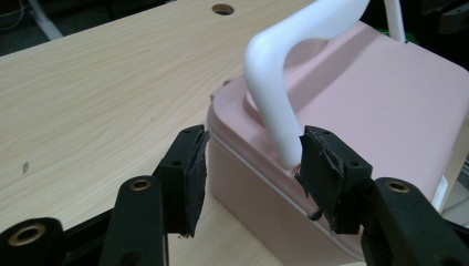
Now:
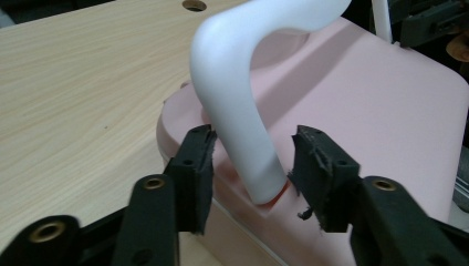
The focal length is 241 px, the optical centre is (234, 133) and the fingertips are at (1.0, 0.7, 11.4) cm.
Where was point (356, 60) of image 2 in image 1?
[368, 59]
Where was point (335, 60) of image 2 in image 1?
[350, 59]
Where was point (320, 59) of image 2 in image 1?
[337, 58]
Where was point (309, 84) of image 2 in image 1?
[327, 80]
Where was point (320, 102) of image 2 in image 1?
[335, 95]
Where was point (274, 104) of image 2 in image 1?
[298, 97]
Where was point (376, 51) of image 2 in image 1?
[389, 51]
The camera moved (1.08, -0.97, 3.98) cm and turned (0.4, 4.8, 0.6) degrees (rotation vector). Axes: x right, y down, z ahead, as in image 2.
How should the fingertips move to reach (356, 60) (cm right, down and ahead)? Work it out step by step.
Match in image 1: (368, 59)
Lens distortion: small, but the point shifts too little to triangulate reliably
Depth by eye ≈ 20.6 cm
Right of the camera = (x - centre x) * depth / focal length = (356 - 234) * 20.6 / 241 = 10.4 cm
Down from the camera = (y - centre y) * depth / focal length = (60 - 133) * 20.6 / 241 = -6.2 cm
From the fingertips = (right, down, depth) - fingertips = (10.4, -6.2, 20.6) - (1.0, 0.7, 11.4) = (9.4, -6.9, 9.2) cm
Between the fingers? no
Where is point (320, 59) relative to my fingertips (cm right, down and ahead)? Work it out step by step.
Match in image 1: (337, 58)
Lens distortion: small
Without the rotation = (337, 58) rotated by (-0.4, -4.8, -0.6) degrees = (313, 61)
Shift in x = 313 - 320 = -7 px, too small to triangulate
Depth by eye ≈ 20.1 cm
Right of the camera = (x - centre x) * depth / focal length = (320 - 234) * 20.1 / 241 = 7.2 cm
Down from the camera = (y - centre y) * depth / focal length = (59 - 133) * 20.1 / 241 = -6.2 cm
From the fingertips = (right, down, depth) - fingertips = (7.2, -6.2, 20.1) - (1.0, 0.7, 11.4) = (6.2, -6.9, 8.7) cm
Between the fingers? no
